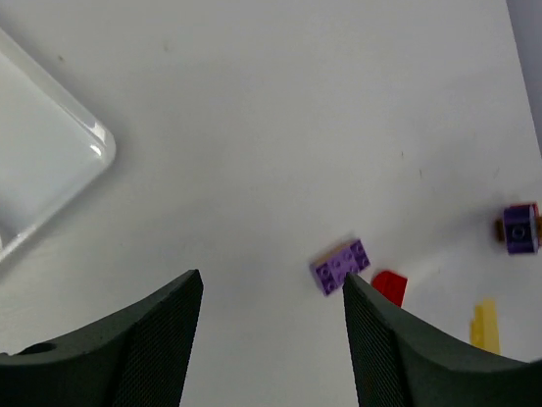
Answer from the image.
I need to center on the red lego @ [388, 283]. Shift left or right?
right
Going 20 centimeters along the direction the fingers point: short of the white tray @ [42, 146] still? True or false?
false
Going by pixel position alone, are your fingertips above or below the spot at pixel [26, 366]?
above
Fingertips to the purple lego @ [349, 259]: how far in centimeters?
around 24.1 centimeters
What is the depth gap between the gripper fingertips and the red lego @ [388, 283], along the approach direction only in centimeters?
around 13.6 centimeters
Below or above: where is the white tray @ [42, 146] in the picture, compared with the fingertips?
above
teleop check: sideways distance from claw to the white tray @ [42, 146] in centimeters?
left by 17.2 centimeters
